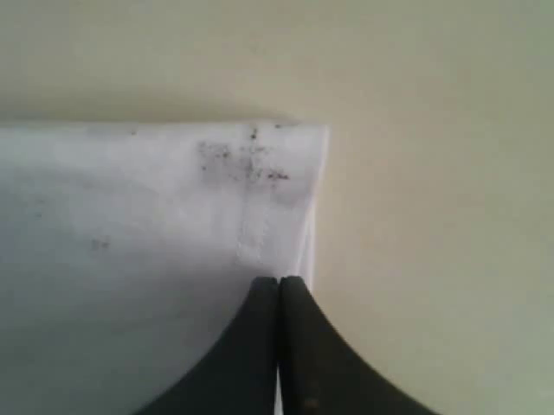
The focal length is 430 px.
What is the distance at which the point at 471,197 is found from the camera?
0.13 meters

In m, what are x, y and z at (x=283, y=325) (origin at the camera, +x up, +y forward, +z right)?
(-0.030, 0.097, 0.002)

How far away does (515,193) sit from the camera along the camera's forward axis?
0.440 feet

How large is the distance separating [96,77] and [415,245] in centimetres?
11.9

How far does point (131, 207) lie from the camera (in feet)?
0.42

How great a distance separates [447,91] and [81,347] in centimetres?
14.1

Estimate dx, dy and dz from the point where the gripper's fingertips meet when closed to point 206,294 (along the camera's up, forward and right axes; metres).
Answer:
(0.003, 0.008, -0.022)

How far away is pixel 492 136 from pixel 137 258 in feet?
0.39

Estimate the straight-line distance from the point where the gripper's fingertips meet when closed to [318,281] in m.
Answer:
0.01

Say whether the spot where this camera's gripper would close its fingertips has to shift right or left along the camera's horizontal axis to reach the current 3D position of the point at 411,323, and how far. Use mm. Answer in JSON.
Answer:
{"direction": "right", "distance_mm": 38}

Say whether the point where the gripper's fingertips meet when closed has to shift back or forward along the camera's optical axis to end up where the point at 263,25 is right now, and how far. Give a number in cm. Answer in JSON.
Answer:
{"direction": "forward", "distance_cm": 3.2}

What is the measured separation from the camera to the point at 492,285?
0.13 metres

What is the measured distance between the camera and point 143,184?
128 mm

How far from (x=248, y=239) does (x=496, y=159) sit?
83mm

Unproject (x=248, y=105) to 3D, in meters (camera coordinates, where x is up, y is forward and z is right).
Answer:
(0.029, 0.144, -0.009)

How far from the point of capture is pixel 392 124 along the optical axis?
14.1 cm

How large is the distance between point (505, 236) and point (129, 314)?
115mm

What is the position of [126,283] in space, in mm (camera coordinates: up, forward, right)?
(-27, 127, -44)

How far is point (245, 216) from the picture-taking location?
0.424 ft

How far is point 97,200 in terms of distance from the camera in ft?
0.42

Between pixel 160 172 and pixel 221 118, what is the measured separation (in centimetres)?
2.9

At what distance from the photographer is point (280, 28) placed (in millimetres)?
152
